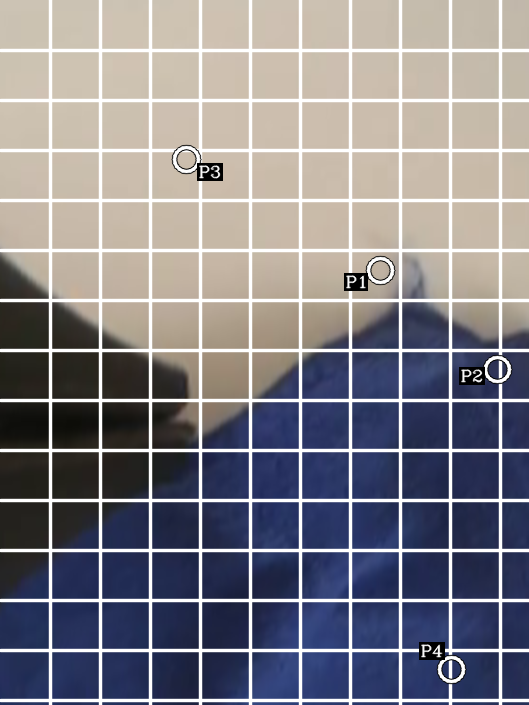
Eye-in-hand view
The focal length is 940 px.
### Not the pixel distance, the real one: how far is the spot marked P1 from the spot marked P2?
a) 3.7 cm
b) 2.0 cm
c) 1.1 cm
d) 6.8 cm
a

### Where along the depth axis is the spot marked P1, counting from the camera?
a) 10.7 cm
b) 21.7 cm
b

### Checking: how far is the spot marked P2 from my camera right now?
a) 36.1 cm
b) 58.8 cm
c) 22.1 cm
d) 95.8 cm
c

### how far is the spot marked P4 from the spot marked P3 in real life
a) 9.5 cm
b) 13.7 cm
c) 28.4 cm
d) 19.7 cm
b

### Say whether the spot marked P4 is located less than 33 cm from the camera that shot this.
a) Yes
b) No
a

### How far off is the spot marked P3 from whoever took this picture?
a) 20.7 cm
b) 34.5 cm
a

